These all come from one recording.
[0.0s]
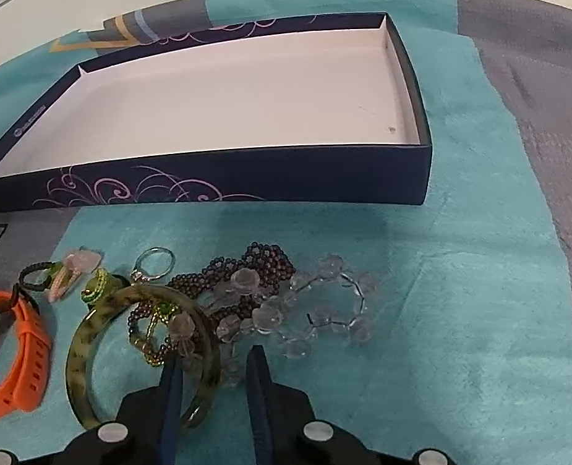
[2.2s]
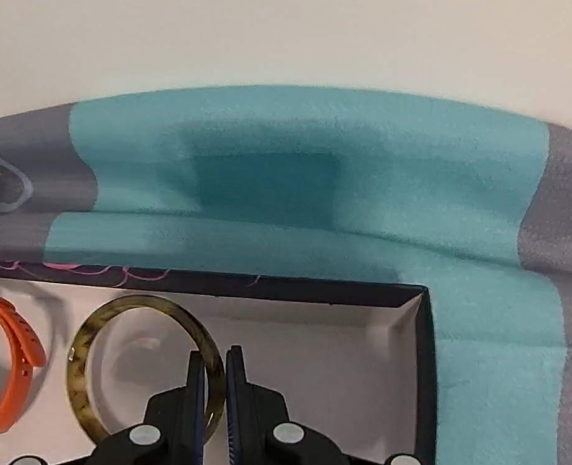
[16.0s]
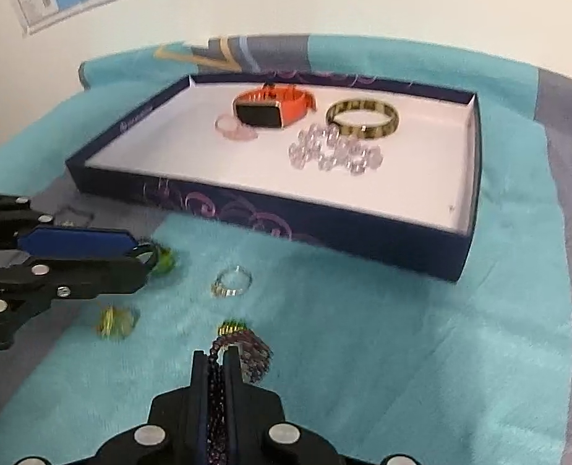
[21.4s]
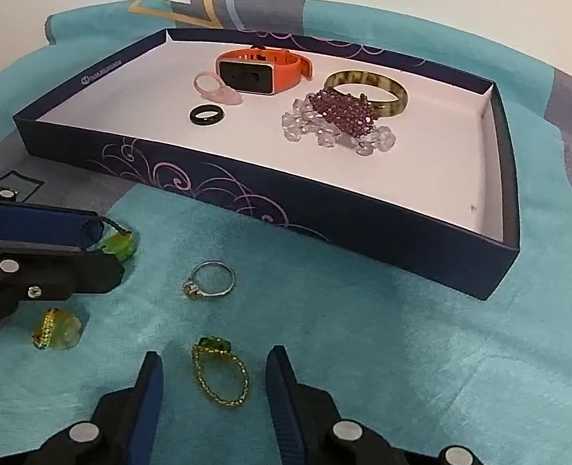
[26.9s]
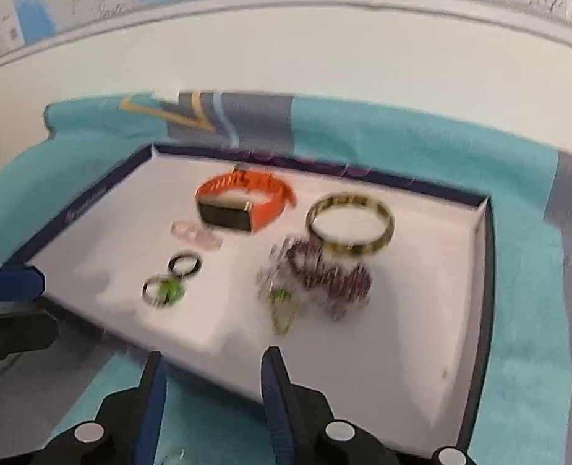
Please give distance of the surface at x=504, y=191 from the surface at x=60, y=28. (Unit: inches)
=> 23.2
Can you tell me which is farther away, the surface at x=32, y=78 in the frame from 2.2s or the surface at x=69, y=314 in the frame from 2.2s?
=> surface at x=32, y=78 in the frame from 2.2s
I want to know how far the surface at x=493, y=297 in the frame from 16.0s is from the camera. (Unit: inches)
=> 6.6
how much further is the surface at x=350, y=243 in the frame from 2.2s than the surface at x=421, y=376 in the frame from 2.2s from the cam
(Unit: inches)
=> 2.3
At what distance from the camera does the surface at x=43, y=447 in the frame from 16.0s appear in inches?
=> 5.0
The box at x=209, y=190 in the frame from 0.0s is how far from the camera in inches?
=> 7.0
